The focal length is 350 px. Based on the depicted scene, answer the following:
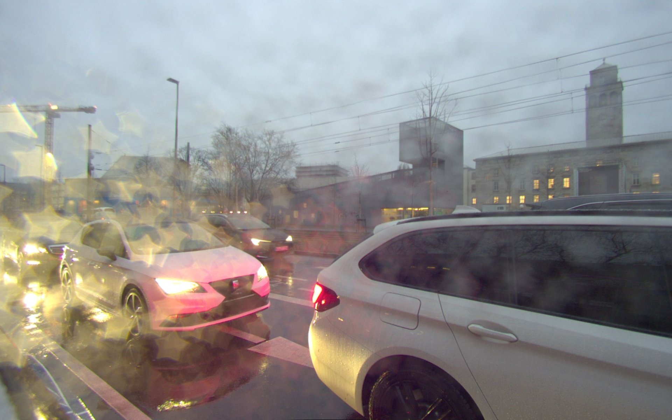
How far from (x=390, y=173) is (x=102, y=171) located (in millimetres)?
32691

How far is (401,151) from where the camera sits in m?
45.2

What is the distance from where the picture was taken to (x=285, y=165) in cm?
7880

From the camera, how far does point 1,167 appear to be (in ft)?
167

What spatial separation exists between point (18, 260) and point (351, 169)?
20.3 metres

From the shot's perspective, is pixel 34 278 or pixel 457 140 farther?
pixel 457 140

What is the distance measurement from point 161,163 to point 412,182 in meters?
53.5

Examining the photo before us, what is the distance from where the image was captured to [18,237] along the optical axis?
8.61 meters

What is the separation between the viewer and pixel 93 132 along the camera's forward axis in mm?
33979

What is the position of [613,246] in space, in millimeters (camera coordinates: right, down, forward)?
(1324, 173, 1636)

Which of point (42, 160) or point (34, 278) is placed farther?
point (42, 160)

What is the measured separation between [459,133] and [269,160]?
42.6 metres

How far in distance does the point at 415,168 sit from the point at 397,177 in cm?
379

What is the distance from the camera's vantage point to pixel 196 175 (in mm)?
64877

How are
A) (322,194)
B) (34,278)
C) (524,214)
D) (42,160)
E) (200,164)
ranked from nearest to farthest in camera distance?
1. (524,214)
2. (34,278)
3. (42,160)
4. (322,194)
5. (200,164)

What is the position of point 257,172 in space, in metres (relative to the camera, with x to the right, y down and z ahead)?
(-15.60, -7.41, 73.69)

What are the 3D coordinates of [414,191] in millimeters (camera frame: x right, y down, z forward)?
(10533, -2137, 43720)

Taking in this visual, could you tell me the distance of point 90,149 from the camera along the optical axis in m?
33.7

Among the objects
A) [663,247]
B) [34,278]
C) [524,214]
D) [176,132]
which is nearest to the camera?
[663,247]

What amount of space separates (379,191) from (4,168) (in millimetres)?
54912

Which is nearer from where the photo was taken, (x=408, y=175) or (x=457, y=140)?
(x=408, y=175)

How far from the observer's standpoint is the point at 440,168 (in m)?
45.2

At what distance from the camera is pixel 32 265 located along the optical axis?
8.73m
